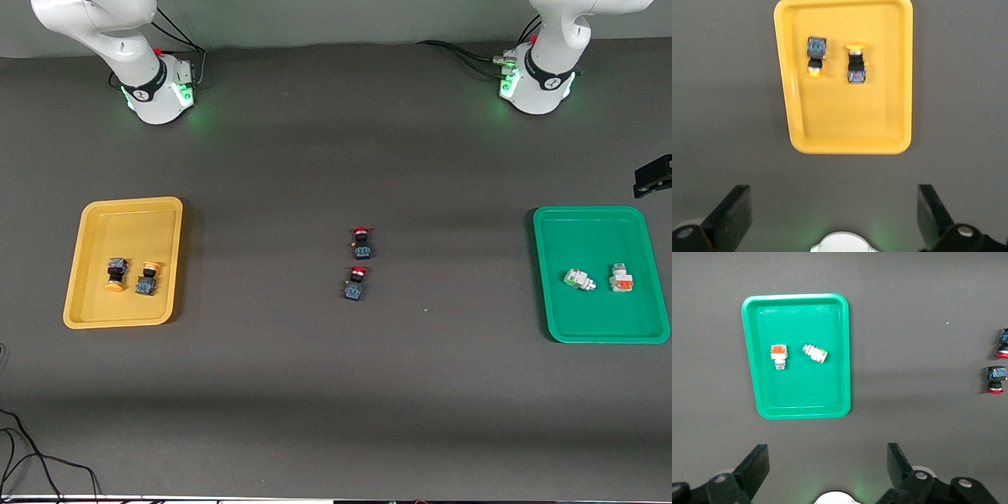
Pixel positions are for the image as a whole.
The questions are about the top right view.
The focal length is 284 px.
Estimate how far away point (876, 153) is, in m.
0.628
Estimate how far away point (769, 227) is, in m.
0.765
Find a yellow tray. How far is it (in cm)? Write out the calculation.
Position in the image: (852, 126)
Endpoints: (781, 72), (912, 72)
Size in the image = 912 - 781 = 131 px
Real size ≈ 26.7 cm
Depth = focal length * real size / size in the image = 284 * 26.7 / 131 = 57.9 cm
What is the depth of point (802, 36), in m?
0.586
